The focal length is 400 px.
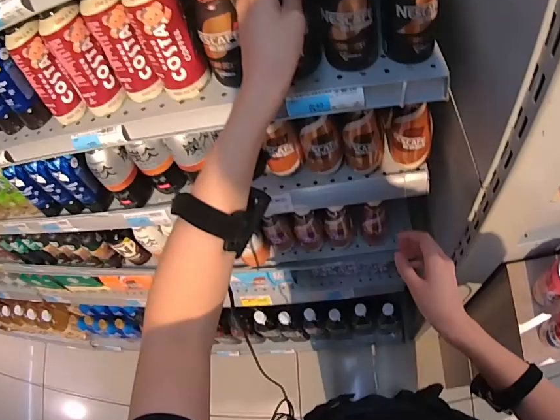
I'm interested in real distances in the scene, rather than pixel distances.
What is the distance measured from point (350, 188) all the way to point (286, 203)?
9.7 centimetres

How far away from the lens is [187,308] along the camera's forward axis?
308mm

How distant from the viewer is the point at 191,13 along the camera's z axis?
361 mm

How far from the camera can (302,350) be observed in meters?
1.46

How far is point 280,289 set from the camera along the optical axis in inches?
42.30

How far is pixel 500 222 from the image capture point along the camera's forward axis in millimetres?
434

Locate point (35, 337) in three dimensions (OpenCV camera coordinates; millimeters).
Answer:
(-1136, 616, 1543)

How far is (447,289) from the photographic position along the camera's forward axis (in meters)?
0.43

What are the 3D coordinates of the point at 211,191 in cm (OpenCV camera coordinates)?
(-5.5, -1.4, 31.9)

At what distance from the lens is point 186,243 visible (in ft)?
1.02

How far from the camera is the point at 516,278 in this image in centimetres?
62.5

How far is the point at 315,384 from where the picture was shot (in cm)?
143.0

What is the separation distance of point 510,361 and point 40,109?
25.63 inches

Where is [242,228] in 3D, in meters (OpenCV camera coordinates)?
(-0.032, 0.016, 0.340)
